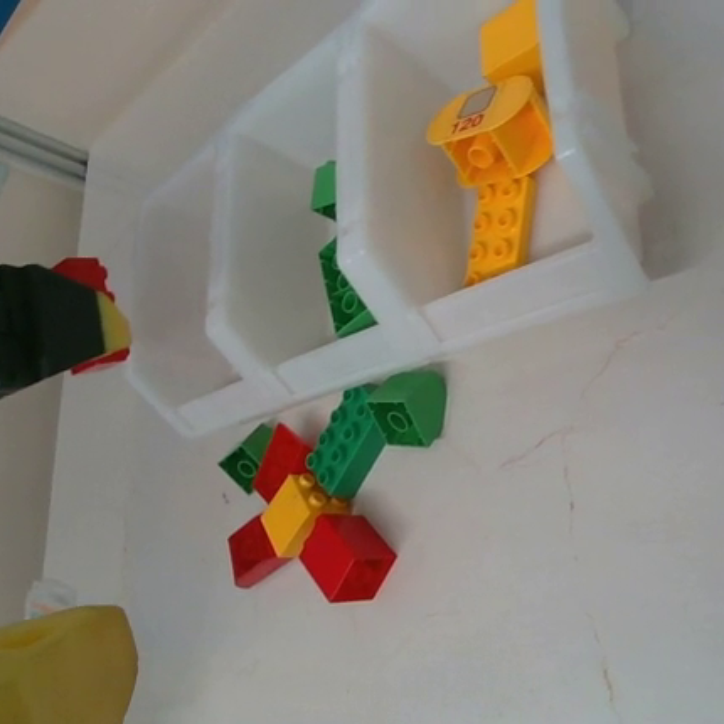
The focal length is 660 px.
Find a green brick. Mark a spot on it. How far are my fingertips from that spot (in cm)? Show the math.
Where the fingertips would meet: at (460, 640), depth ≈ 9.4 cm
Green brick: at (408, 404), depth ≈ 34.2 cm
Ahead = object depth - fingertip depth = 34.2 - 9.4 = 24.8 cm
Right of the fingertips ≈ -2.4 cm
Down from the fingertips ≈ -3.3 cm
Straight-line distance = sqrt(ahead^2 + right^2 + down^2) = sqrt(24.8^2 + (-2.4)^2 + (-3.3)^2) = 25.1 cm
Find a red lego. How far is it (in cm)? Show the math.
Location: (347, 556)
Opposite edges: (316, 521), (375, 593)
Span in the image = sqrt((375 - 316)^2 + (593 - 521)^2) = 93 px
Physical span ≈ 5.1 cm
Depth = focal length * physical span / span in the image = 660 * 5.1 / 93 = 36.2 cm
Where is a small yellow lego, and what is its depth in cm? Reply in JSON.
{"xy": [505, 202], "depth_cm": 33.9}
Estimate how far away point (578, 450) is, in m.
0.304
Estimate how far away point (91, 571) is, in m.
0.635
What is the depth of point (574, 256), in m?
0.265
